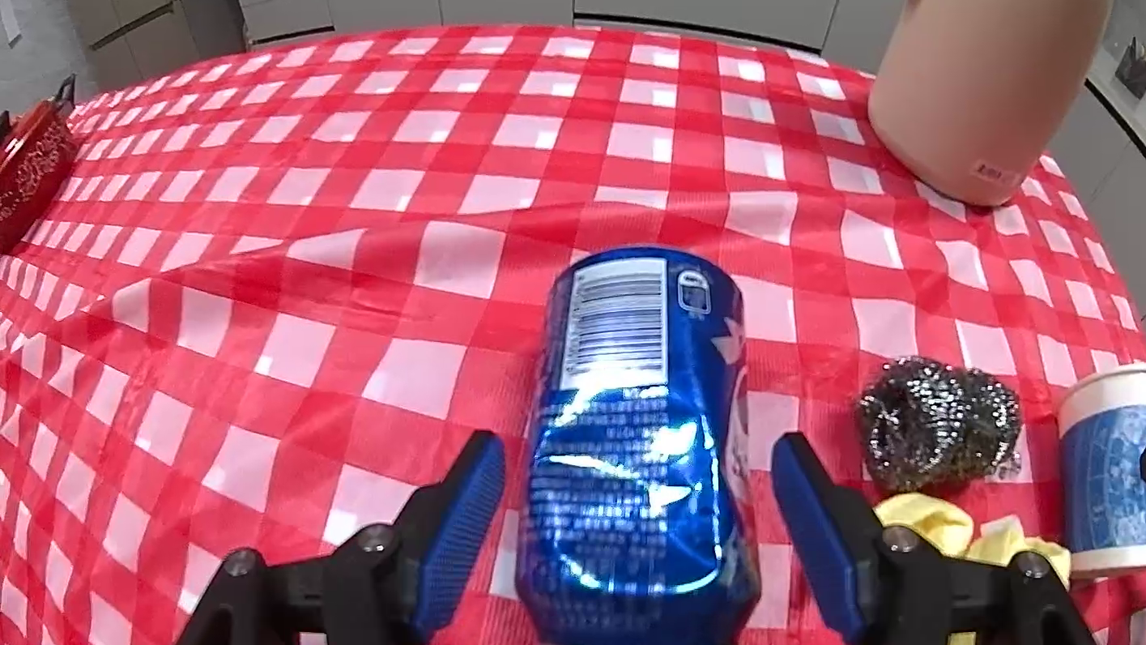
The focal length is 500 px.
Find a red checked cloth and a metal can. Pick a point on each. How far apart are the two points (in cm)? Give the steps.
Red checked cloth: pixel (290, 270), depth ≈ 18.6 cm
Metal can: pixel (636, 548), depth ≈ 9.7 cm
Gap across the image ≈ 17.1 cm
Depth gap = 18.6 - 9.7 = 8.9 cm
Straight-line distance = √(gap across the image² + depth gap²) = √(17.1² + 8.9²) = 19.3 cm
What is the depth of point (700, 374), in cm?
11.9
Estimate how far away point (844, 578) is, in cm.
7.0
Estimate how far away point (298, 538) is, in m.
0.136
